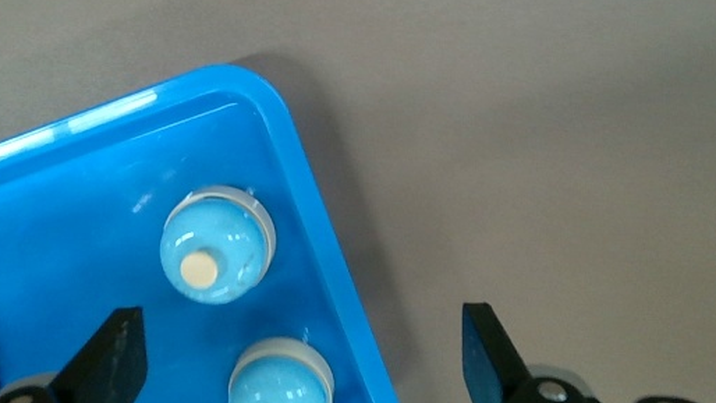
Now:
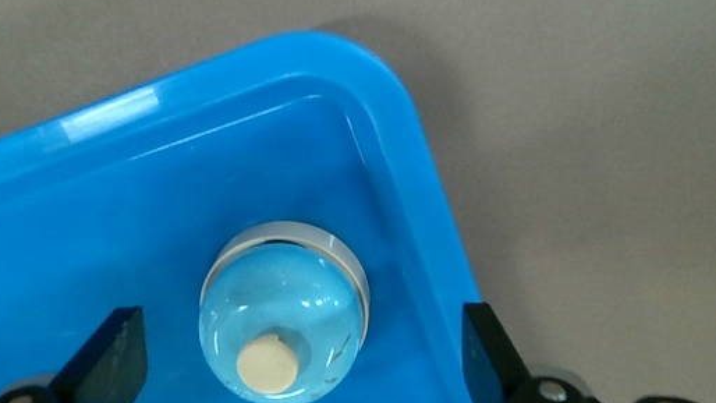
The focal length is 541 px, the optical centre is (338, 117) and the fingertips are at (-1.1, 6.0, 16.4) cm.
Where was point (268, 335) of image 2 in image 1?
[200, 251]
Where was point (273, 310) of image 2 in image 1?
[206, 237]
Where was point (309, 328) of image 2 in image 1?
[228, 249]
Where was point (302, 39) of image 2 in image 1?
[224, 69]
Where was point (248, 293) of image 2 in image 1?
[191, 227]
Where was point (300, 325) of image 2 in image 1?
[221, 246]
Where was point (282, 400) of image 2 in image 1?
[214, 298]
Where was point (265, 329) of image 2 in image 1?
[199, 248]
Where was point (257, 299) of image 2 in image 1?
[196, 230]
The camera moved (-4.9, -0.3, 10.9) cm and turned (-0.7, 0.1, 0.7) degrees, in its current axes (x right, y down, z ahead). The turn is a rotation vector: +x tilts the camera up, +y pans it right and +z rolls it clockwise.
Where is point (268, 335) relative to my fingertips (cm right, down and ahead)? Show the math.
Same point in image 1: (200, 251)
Lens distortion: small
Corrected for the turn = (200, 251) rotated by (0.7, -0.1, -0.7) degrees = (201, 246)
Shift in y = 246 − 335 = -89 px
Pixels from centre = 246 − 117 = 129 px
Depth = (focal length × move down − pixels from centre × move ahead) / shift = (541 × (-0.3) − 129 × 10.9) / (-89) = (-162.3 − 1406.1) / (-89) = -1568.4 / (-89) = 17.6 cm
Right of the camera = (x − centre x) × depth / focal length = (268 − 338) × 17.6 / 541 = -2.3 cm
Down from the camera = (y − centre y) × depth / focal length = (335 − 117) × 17.6 / 541 = 7.1 cm
From the fingertips = (right, down, depth) − fingertips = (-2.3, 7.1, 17.6) − (-1.1, 6.0, 16.4) = (-1.2, 1.1, 1.2) cm
Between the fingers? maybe
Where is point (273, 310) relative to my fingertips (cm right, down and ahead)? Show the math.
Same point in image 1: (206, 237)
Lens distortion: small
Corrected for the turn = (206, 237) rotated by (0.7, -0.1, -0.7) degrees = (207, 232)
Shift in y = 232 − 310 = -78 px
Pixels from centre = 232 − 117 = 115 px
Depth = (focal length × move down − pixels from centre × move ahead) / shift = (541 × (-0.3) − 115 × 10.9) / (-78) = (-162.3 − 1253.5) / (-78) = -1415.8 / (-78) = 18.2 cm
Right of the camera = (x − centre x) × depth / focal length = (273 − 338) × 18.2 / 541 = -2.2 cm
Down from the camera = (y − centre y) × depth / focal length = (310 − 117) × 18.2 / 541 = 6.5 cm
From the fingertips = (right, down, depth) − fingertips = (-2.2, 6.5, 18.2) − (-1.1, 6.0, 16.4) = (-1.1, 0.5, 1.8) cm
Between the fingers? no
